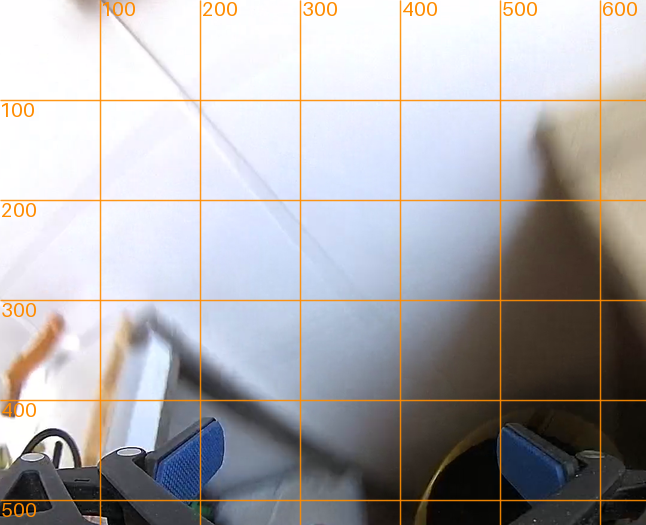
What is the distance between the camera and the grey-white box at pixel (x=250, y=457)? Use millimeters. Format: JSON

{"estimate_mm": 587}

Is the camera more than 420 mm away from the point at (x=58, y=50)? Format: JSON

{"estimate": false}

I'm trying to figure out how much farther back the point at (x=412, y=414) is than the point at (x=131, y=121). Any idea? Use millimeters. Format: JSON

{"estimate_mm": 240}

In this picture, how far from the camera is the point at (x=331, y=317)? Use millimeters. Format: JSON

{"estimate_mm": 430}

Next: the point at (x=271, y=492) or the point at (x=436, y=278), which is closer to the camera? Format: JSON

{"estimate": "point at (x=436, y=278)"}

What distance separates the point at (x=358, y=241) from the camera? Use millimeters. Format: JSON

{"estimate_mm": 372}

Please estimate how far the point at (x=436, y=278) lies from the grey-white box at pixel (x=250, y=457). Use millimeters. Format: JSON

{"estimate_mm": 383}

